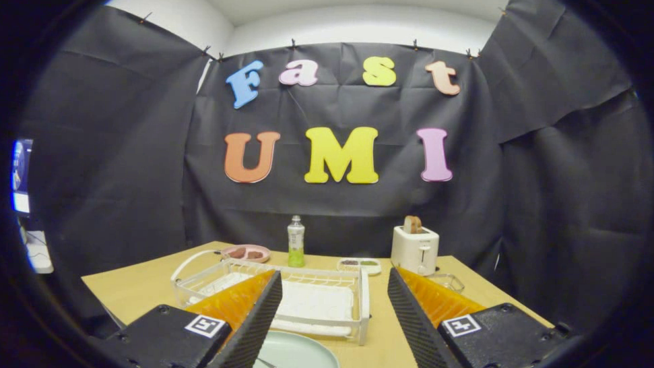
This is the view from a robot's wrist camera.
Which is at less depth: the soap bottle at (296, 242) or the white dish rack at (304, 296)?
The white dish rack.
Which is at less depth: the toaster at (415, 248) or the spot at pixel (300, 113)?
The toaster at (415, 248).
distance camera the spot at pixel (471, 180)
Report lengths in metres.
0.905 m.
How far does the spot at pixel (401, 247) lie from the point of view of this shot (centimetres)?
66.4 cm.
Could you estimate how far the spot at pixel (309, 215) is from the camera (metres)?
0.970 m.
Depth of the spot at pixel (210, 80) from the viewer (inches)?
40.2 in.
